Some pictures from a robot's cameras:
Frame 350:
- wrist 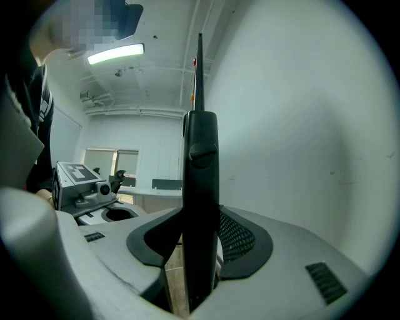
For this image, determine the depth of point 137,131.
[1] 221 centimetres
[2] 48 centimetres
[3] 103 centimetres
[1]

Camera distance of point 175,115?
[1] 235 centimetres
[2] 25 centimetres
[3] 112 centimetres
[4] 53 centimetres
[1]

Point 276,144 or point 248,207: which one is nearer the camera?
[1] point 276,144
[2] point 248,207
[1]

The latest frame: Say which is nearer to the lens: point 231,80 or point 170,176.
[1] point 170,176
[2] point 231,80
[2]

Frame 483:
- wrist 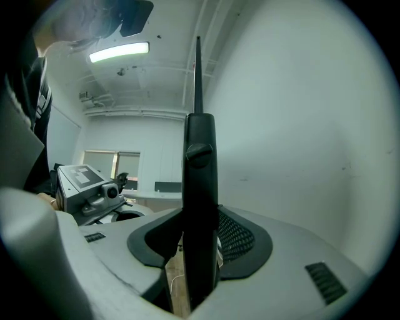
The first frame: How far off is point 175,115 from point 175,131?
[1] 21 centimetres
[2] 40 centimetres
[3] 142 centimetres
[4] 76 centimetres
[2]

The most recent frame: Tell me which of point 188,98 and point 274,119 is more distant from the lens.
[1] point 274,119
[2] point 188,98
[2]

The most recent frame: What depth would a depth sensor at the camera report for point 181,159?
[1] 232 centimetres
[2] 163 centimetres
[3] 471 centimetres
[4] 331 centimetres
[1]

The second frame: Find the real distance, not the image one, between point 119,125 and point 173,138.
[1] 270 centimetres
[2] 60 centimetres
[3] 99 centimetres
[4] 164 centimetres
[4]

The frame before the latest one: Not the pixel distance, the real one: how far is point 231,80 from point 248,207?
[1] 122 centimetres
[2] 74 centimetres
[1]

